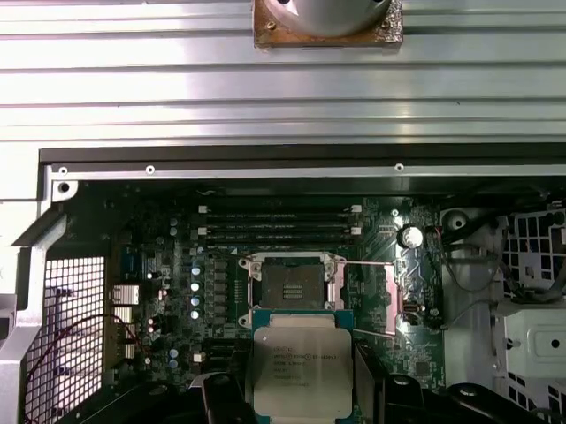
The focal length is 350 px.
(1) As seen in the photo, which lies farther from the camera: the cpu cover at pixel [393, 301] or the surface at [59, 197]?
(A) the surface at [59, 197] (B) the cpu cover at pixel [393, 301]
Solution: B
(2) Q: distance between the surface at [181, 44] and the cpu cover at pixel [393, 301]?
(A) 13.5 cm (B) 54.2 cm (C) 21.4 cm (D) 34.1 cm
Solution: D
(3) Which is nearer to us in this shot, the surface at [444, 156] or the surface at [120, 226]?
(A) the surface at [120, 226] (B) the surface at [444, 156]
Solution: B
